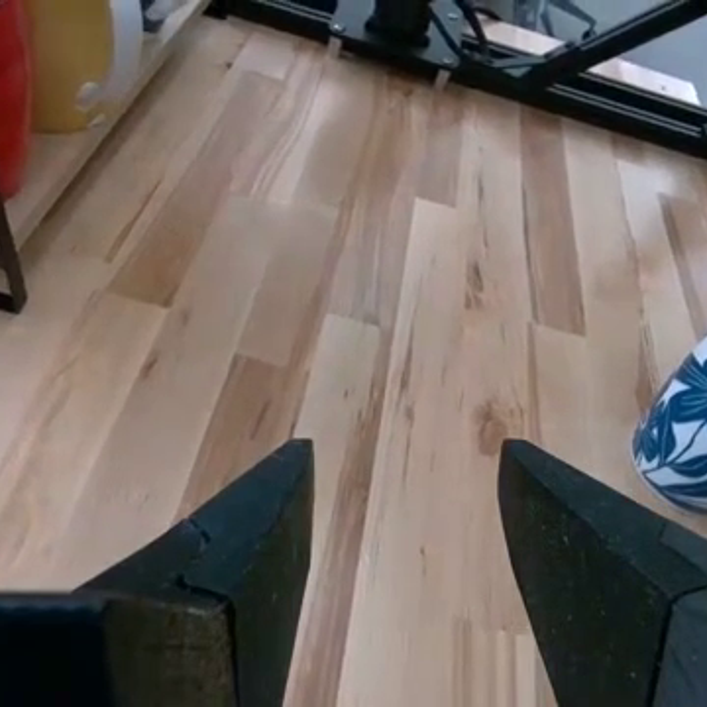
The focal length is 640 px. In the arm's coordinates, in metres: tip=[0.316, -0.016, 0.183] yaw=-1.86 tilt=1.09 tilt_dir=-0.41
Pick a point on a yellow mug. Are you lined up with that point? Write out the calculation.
Yellow mug: at (99, 32)
Going straight down, the gripper lands: below the image
Error right in the image ≈ -0.133 m
Error up in the image ≈ 0.289 m
Image right, in the arm's axes = (cos(yaw), sin(yaw)) = (cos(-1.86), sin(-1.86)) = (-0.285, -0.958)
Image up, in the arm's axes = (-sin(yaw), cos(yaw)) = (0.958, -0.285)
Move = error right × image right + error up × image up = -0.133 × (-0.285, -0.958) + 0.289 × (0.958, -0.285) = (0.315, 0.045) m
Goal = tip + move = (0.316, -0.016) + (0.315, 0.045) = (0.631, 0.029) m
Distance to move = √(0.315² + 0.045²) = 0.318 m
Lined up (within 0.02 m)? 0.318 ≥ 0.02, so no
